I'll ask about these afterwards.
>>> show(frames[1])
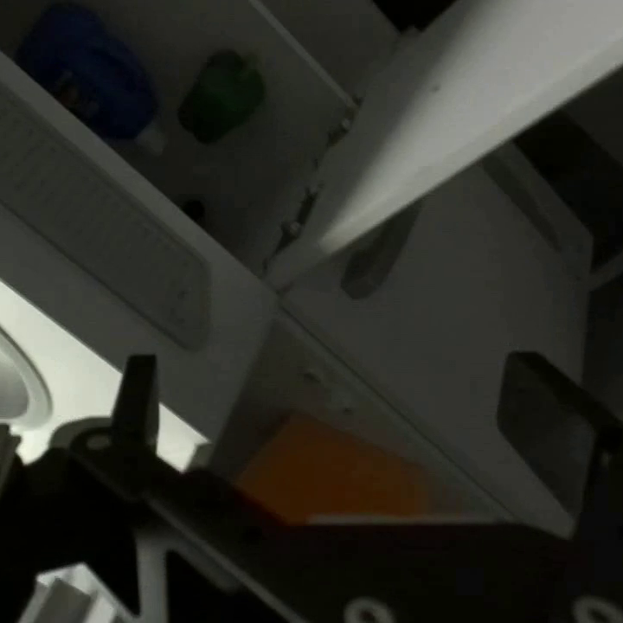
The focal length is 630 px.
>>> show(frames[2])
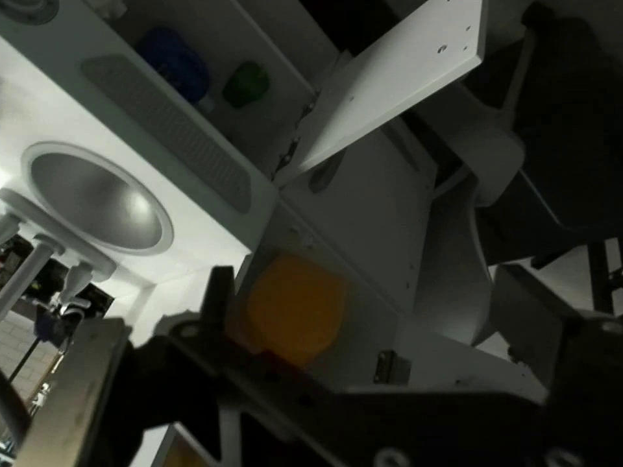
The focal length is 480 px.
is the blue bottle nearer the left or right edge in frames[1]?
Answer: Left
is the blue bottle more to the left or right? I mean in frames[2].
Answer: Left
